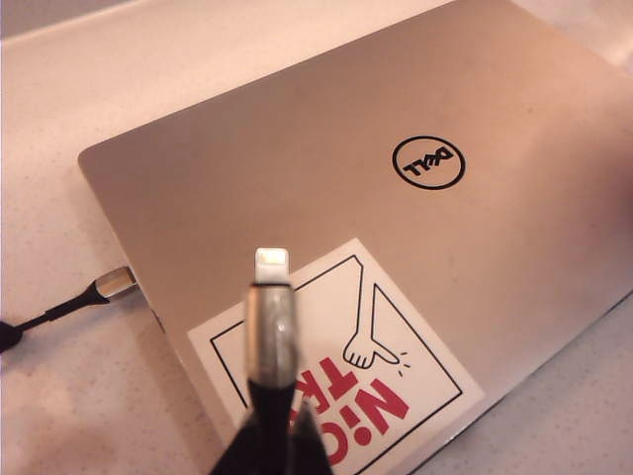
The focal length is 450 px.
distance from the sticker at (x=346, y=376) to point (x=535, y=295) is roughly 9.6cm
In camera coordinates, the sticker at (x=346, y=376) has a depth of 18.6cm.
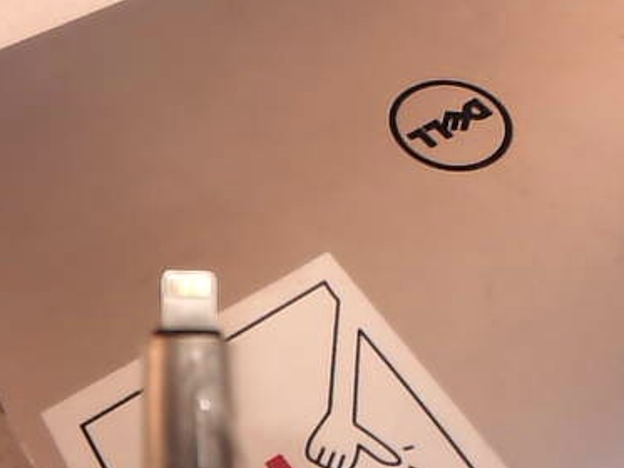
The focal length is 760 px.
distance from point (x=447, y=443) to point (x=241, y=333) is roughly 6.1cm
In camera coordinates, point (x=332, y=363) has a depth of 20.3cm.
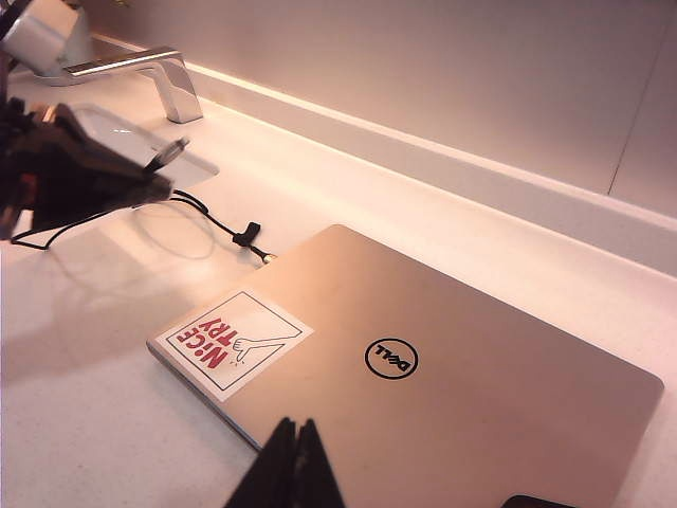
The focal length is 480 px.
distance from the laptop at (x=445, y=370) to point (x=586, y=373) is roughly 10.2cm
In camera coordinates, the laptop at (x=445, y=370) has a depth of 35.4cm.
